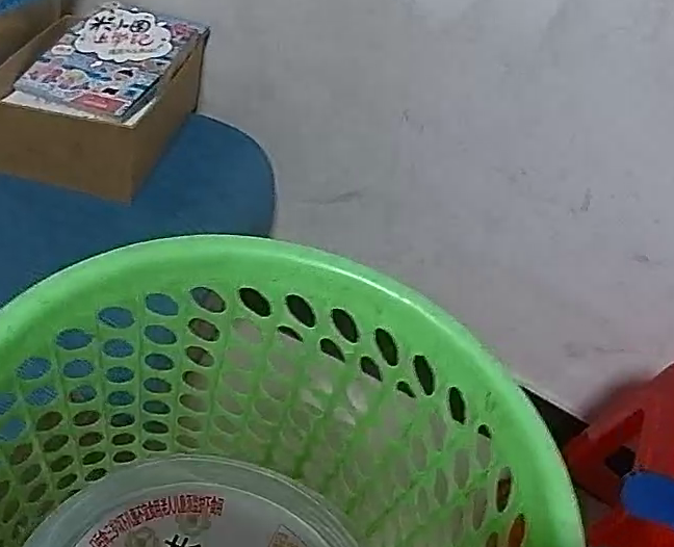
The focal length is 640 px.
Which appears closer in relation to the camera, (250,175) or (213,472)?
(213,472)

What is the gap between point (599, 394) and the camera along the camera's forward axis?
0.949 m

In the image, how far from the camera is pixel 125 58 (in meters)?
0.756

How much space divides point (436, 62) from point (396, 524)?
22.94 inches

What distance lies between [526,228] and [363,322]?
1.933ft

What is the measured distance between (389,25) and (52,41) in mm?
439

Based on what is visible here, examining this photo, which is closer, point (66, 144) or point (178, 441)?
point (178, 441)

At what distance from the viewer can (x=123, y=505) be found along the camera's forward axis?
9.9 centimetres

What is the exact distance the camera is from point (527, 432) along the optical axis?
0.275 m

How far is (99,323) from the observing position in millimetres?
275

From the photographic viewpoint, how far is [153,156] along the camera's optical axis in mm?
744

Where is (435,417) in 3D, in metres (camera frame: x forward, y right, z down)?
(0.316, 0.051, 0.070)

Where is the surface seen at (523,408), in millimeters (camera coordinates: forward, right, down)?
(284, 88, 58)

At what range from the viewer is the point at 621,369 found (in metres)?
0.907

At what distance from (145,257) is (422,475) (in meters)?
0.181

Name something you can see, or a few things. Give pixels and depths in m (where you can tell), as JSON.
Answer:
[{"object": "cardboard box", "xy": [88, 118], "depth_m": 0.641}, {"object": "green mesh basket", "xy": [109, 294]}]

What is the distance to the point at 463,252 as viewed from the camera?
2.954 feet
